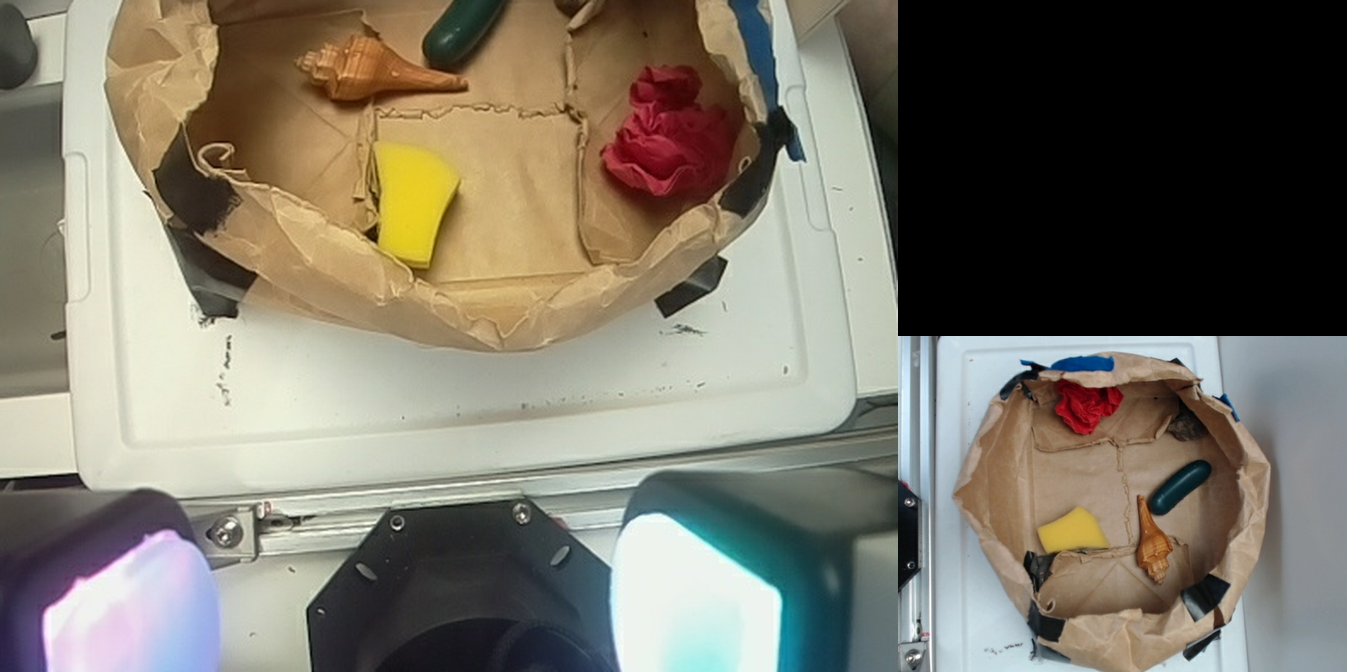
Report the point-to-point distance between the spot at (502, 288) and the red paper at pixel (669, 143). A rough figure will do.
Going straight from the spot at (502, 288) to the red paper at pixel (669, 143) covers 101 mm.
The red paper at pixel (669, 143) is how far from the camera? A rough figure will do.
The distance between the camera and the red paper at pixel (669, 143) comes out to 257 mm.
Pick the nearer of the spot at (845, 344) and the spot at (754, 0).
Out of the spot at (845, 344) and the spot at (754, 0), closest to the camera is the spot at (754, 0).
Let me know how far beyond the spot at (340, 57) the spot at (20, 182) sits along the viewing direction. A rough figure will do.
The range offset of the spot at (20, 182) beyond the spot at (340, 57) is 76 mm.
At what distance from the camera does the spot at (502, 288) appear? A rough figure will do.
The spot at (502, 288) lies at roughly 286 mm from the camera.
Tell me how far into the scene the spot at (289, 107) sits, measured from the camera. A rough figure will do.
Relative to the camera, the spot at (289, 107) sits at a depth of 287 mm.
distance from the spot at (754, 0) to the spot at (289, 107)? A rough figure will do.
distance from the spot at (754, 0) to the spot at (289, 107) is roughly 213 mm
